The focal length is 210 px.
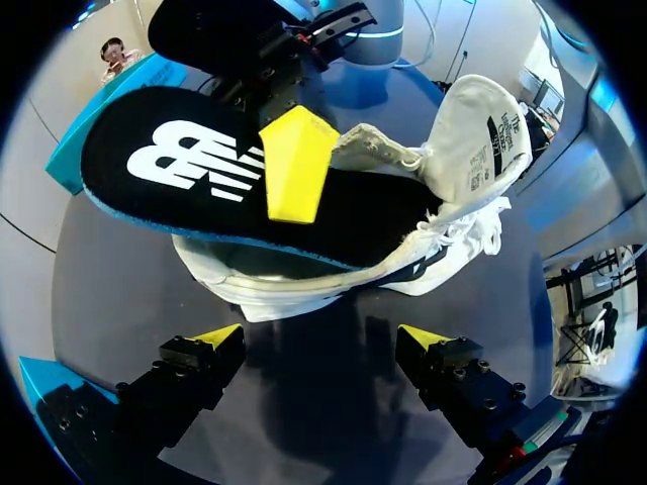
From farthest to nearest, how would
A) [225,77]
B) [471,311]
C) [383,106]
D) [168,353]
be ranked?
[383,106] → [471,311] → [225,77] → [168,353]

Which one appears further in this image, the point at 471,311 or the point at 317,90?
the point at 471,311

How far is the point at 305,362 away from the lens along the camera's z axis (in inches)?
6.60

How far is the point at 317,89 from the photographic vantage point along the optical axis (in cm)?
7.3

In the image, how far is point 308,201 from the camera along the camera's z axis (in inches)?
3.01

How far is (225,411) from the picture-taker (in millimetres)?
145

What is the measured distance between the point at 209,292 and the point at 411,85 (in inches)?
20.61

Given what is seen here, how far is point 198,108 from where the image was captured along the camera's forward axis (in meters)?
0.053

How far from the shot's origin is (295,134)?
6.4cm

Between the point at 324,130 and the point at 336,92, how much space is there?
32.8 centimetres

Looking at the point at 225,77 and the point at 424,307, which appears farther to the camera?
the point at 424,307

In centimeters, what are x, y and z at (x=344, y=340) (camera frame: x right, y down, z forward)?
(2.0, 8.2, 17.5)

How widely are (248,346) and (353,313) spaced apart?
0.100 metres

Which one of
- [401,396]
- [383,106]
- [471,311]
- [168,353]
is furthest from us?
[383,106]

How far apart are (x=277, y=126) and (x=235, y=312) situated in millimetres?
168

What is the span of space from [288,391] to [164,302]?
158 mm

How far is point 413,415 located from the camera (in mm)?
146

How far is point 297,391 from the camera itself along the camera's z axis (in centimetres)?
15.8

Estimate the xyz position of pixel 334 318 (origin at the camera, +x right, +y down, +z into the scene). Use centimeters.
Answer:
(1.1, 6.4, 18.2)

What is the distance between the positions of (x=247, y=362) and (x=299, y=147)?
0.593ft

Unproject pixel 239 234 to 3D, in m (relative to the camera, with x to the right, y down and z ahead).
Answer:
(-0.027, -0.004, 0.066)

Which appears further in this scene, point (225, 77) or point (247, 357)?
point (247, 357)

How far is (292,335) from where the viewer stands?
0.176 meters
